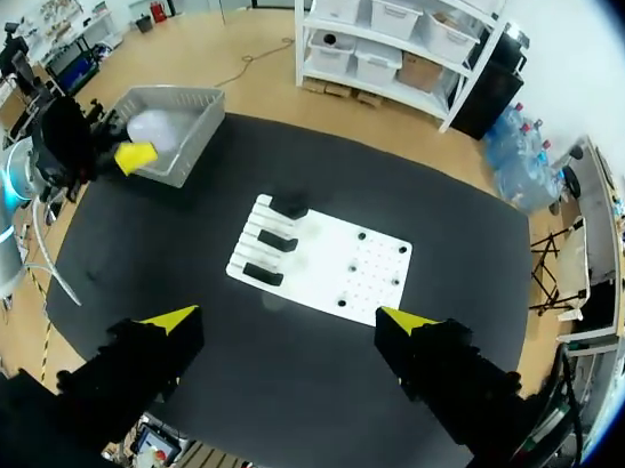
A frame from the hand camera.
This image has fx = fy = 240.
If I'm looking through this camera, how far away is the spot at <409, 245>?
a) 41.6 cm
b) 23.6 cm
a) 41.6 cm
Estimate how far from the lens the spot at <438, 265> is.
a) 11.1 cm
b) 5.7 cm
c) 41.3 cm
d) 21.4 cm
c) 41.3 cm
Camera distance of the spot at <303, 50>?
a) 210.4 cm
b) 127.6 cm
b) 127.6 cm
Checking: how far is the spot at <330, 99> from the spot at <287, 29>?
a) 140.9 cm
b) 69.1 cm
a) 140.9 cm
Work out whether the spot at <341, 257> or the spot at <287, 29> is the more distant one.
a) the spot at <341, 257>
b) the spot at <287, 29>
b) the spot at <287, 29>
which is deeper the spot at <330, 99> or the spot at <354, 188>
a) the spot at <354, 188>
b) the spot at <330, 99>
b) the spot at <330, 99>
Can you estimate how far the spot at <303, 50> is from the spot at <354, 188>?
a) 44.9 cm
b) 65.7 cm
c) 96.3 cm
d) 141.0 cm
d) 141.0 cm
